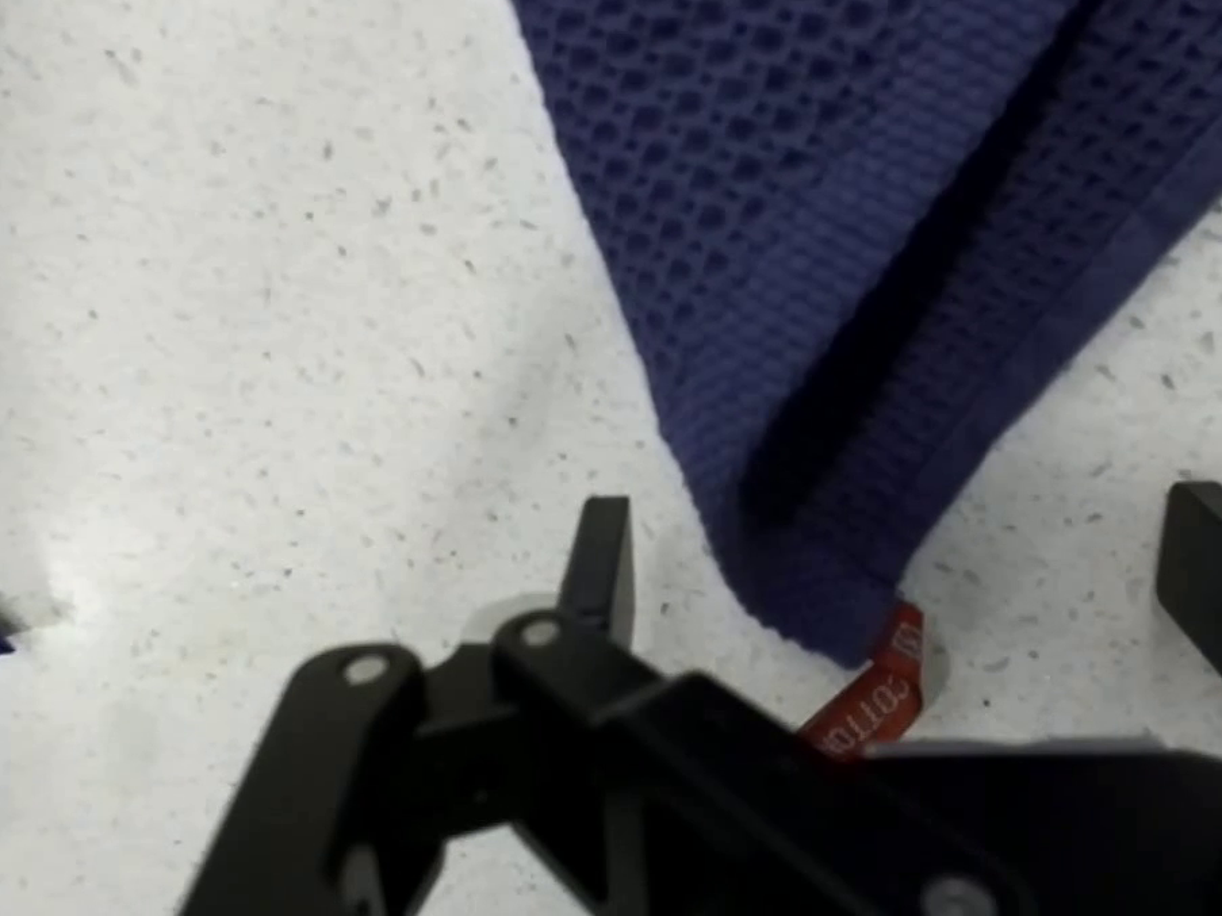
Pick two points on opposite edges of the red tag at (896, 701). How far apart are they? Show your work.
Actual size ≈ 1.3 cm
Edges: (860, 673), (917, 718)
Size in the image = √((917 - 860)² + (718 - 673)²) = 73 px
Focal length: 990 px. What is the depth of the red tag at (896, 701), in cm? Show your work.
Distance = focal length · actual size / size in the image = 990 · 1.3 / 73 = 17.6 cm
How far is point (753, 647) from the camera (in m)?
0.193
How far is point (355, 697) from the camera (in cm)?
10.2
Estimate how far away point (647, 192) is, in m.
0.142
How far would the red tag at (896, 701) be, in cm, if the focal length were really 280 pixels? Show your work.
Distance = focal length · actual size / size in the image = 280 · 1.3 / 73 = 5.0 cm
